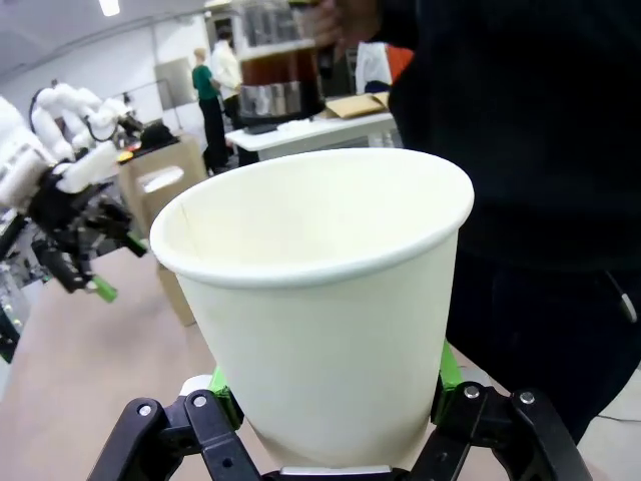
In camera coordinates, the spot at column 51, row 436 has a depth of 31.6 cm.
Measured in 3D, the distance from the spot at column 31, row 76 to the spot at column 65, row 246 is 627.6 cm.
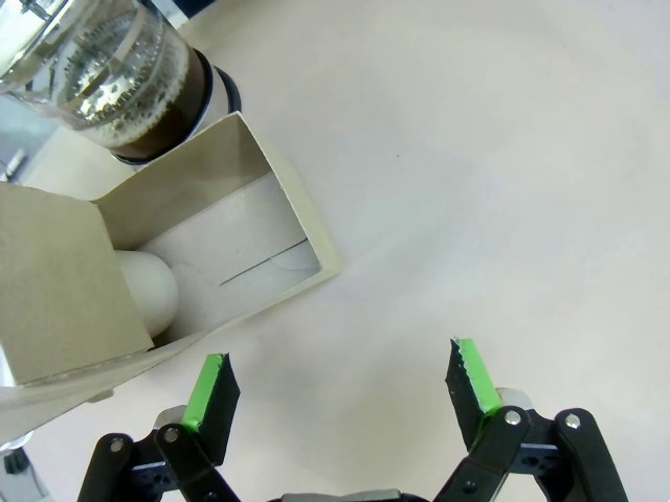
In camera coordinates, the drink at column 158, row 116 has a depth of 19.3 cm.
Measured in 3D, the distance from the drink at column 158, row 116 to the spot at column 375, row 182 is 14.2 cm.
